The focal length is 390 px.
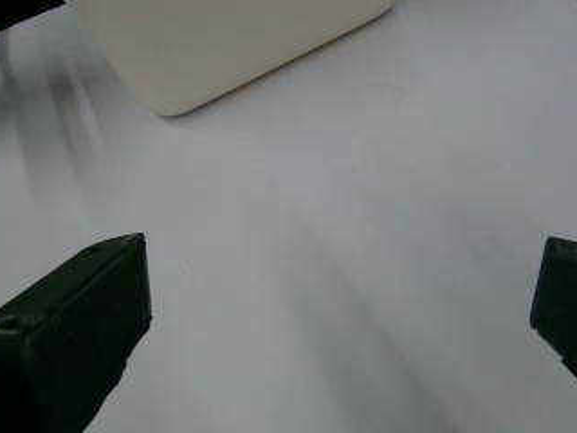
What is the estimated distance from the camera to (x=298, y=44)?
12.27 inches

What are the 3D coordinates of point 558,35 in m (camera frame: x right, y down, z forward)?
(0.206, -0.138, 0.290)

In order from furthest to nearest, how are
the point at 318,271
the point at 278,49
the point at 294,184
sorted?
the point at 278,49, the point at 294,184, the point at 318,271

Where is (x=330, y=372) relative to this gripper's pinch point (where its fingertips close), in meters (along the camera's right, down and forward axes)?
(0.009, 0.071, 0.082)

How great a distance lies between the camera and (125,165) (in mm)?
304

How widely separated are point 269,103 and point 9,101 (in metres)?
0.259

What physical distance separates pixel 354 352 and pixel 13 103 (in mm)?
385

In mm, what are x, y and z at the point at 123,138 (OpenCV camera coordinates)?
(-134, -64, 321)

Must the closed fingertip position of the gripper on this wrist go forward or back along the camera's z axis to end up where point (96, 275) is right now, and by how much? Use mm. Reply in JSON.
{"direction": "back", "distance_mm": 39}

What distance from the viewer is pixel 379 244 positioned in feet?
0.741

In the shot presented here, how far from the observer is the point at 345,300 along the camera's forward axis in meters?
0.212

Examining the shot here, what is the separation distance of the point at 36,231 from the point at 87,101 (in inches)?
5.29

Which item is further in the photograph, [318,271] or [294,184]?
[294,184]

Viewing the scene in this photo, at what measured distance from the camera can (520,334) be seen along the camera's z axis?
0.607 feet

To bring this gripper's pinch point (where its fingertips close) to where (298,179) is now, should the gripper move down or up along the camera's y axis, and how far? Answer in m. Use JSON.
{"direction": "up", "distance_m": 0.031}

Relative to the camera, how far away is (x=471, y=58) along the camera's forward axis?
294mm

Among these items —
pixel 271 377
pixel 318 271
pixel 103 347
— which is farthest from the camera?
pixel 318 271

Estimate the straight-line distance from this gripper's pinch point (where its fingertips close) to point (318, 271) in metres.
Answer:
0.115

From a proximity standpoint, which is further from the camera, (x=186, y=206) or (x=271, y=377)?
(x=186, y=206)

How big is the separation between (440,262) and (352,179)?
0.253 feet

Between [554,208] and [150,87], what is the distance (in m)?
0.274

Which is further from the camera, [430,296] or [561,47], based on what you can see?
[561,47]

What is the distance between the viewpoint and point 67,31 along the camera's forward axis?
0.430 m

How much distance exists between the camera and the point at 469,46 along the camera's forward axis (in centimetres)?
30.1

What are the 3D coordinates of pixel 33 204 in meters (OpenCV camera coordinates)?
(-0.192, -0.009, 0.300)

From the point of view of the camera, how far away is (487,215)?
0.222 m

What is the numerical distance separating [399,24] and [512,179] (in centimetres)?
18.0
